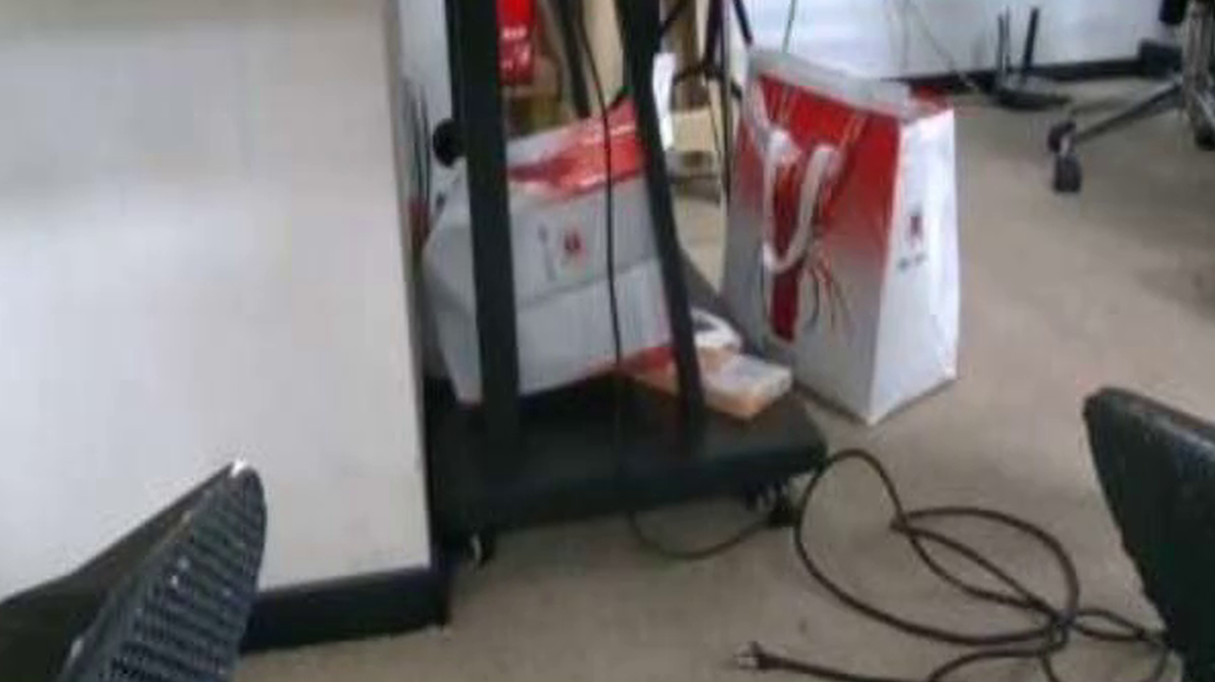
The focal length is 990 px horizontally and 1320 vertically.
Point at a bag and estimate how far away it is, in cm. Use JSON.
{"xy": [842, 268], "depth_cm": 123.5}
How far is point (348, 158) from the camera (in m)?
0.814
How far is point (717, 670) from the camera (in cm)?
87.0
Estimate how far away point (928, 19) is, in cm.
296.2
